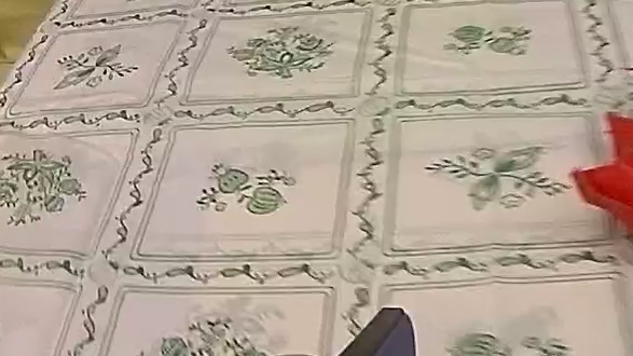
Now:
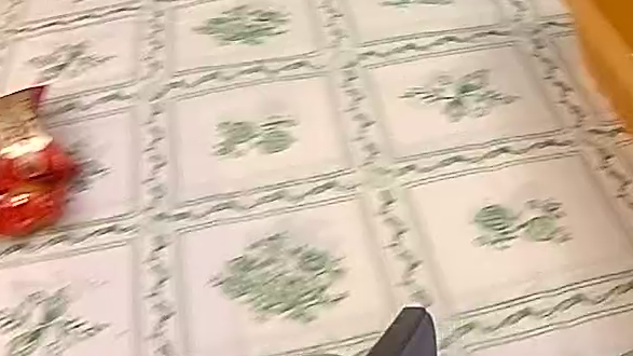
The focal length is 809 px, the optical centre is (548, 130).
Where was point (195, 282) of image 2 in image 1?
out of view
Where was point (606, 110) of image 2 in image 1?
out of view
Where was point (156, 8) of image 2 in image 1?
out of view
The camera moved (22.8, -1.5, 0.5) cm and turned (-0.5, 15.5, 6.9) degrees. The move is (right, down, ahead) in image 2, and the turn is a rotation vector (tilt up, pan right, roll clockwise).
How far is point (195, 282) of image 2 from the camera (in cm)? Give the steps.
Match in image 1: out of view, so can't triangulate
Depth by eye ≈ 30.0 cm
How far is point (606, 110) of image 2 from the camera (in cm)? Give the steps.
Match in image 1: out of view, so can't triangulate
Depth by eye ≈ 40.2 cm
